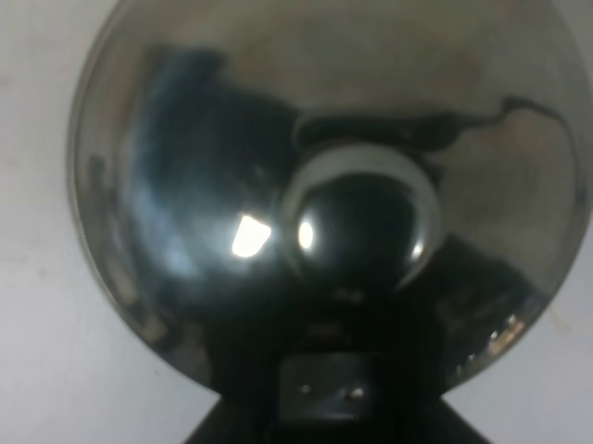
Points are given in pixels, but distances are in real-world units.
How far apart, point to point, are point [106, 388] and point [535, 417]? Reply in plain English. Just about 16 centimetres.
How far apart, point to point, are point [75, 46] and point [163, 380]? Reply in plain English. Just about 11 centimetres.
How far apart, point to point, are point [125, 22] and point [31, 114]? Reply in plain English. Just about 4 centimetres.
